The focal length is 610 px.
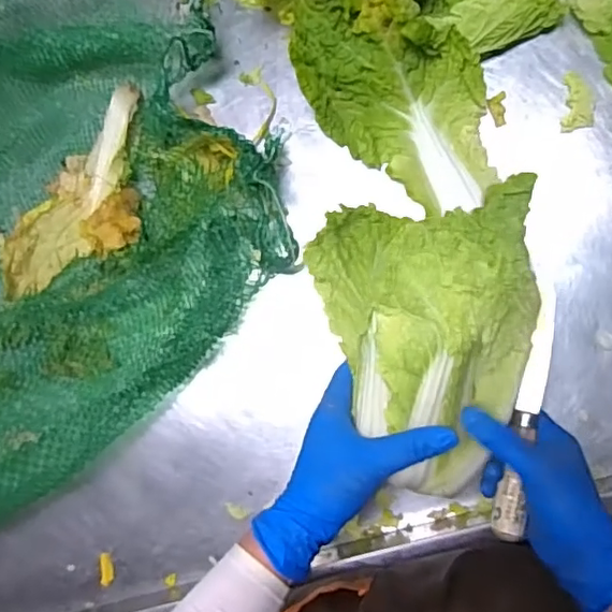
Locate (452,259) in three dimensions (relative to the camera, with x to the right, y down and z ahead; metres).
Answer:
(0.104, -0.033, 0.435)

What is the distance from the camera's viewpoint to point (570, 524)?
410 mm

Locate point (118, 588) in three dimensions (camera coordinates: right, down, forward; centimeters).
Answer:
(-19.6, 29.6, 64.0)

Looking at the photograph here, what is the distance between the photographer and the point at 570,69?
1.902 ft

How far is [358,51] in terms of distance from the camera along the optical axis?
22.26 inches

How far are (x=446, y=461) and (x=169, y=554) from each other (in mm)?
335

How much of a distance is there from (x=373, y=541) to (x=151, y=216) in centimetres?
37.9

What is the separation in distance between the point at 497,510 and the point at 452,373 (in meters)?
0.119

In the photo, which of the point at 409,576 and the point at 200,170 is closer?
the point at 409,576

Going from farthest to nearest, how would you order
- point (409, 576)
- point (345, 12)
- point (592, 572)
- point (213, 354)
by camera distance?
1. point (213, 354)
2. point (345, 12)
3. point (409, 576)
4. point (592, 572)

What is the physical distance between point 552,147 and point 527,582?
385mm

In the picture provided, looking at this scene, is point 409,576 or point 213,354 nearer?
point 409,576

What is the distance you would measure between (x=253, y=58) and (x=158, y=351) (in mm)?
318

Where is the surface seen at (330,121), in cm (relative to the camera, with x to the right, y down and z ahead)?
(2.4, -18.4, 61.1)

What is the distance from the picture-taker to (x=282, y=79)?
2.077 feet

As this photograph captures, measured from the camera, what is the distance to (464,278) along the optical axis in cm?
42.9

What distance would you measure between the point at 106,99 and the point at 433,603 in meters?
0.581

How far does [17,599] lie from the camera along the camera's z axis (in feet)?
2.159

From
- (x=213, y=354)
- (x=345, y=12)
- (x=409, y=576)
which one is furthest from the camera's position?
(x=213, y=354)

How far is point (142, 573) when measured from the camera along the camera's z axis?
63.4cm

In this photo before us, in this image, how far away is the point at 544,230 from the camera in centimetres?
57.8

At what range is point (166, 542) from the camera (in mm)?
629

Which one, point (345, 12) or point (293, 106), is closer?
point (345, 12)
